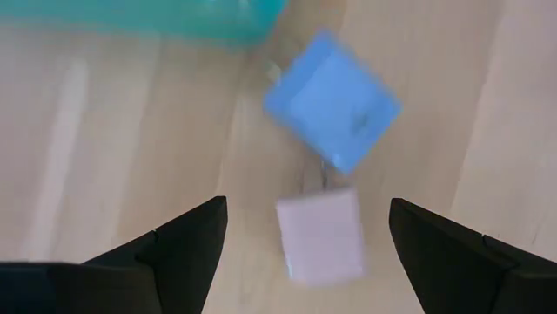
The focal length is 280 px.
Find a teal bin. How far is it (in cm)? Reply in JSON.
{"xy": [231, 22], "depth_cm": 16.1}
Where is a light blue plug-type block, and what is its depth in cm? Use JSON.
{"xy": [329, 99], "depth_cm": 13.7}
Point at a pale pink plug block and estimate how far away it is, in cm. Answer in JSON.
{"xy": [319, 222], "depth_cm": 14.6}
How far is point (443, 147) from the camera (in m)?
0.171
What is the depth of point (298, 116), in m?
0.137
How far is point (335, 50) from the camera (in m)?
0.138
